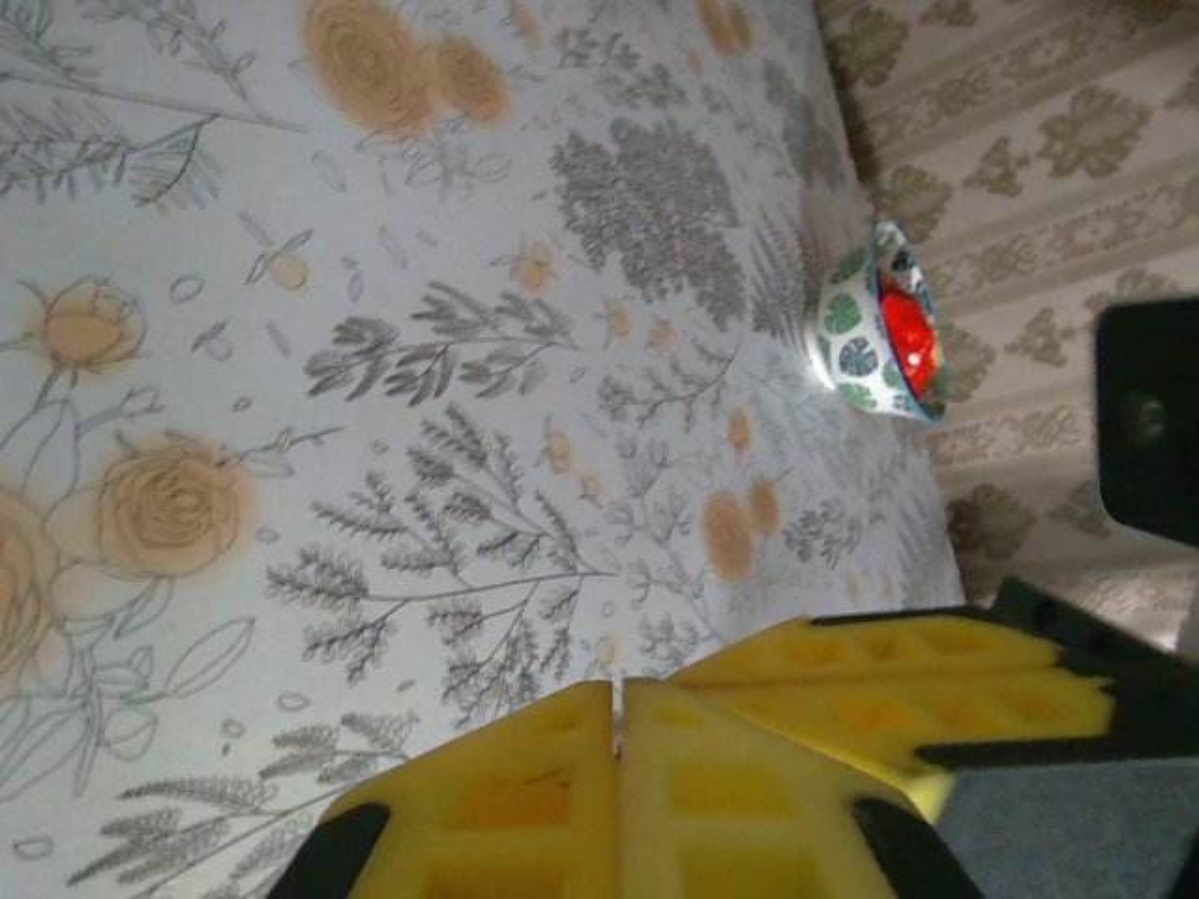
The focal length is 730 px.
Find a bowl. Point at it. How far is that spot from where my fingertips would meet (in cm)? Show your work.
Where the fingertips would meet: pixel (620, 717), depth: about 9.4 cm
Bowl: pixel (847, 338), depth: about 39.2 cm
Ahead = object depth - fingertip depth = 39.2 - 9.4 = 29.8 cm
Right of the fingertips: about 12.8 cm
Down from the fingertips: about -9.5 cm
Distance = sqrt(ahead^2 + right^2 + down^2) = sqrt(29.8^2 + 12.8^2 + (-9.5)^2) = 33.8 cm
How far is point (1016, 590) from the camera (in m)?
0.156
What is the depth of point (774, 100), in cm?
47.7
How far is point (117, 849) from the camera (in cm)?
12.9
